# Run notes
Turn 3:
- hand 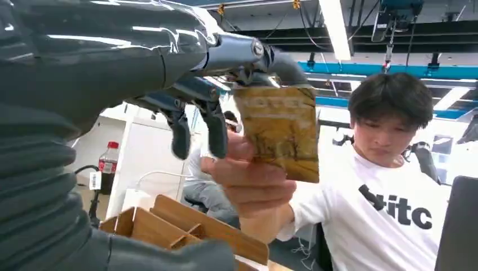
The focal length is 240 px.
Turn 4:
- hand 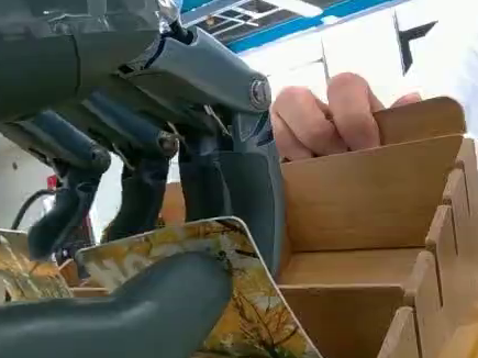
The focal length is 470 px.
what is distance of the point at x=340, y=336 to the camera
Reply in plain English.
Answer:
Somewhere near 15.4 centimeters.
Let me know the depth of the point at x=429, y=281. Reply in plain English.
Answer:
Depth: 14.0 centimeters.
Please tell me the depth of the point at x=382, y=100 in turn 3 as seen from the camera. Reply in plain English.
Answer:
Approximately 63.1 centimeters.
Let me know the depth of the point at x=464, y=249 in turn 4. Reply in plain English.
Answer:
I'd say 17.1 centimeters.
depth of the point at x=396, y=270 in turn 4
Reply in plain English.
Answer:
I'd estimate 22.2 centimeters.
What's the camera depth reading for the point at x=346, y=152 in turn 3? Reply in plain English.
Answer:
That's 76.9 centimeters.
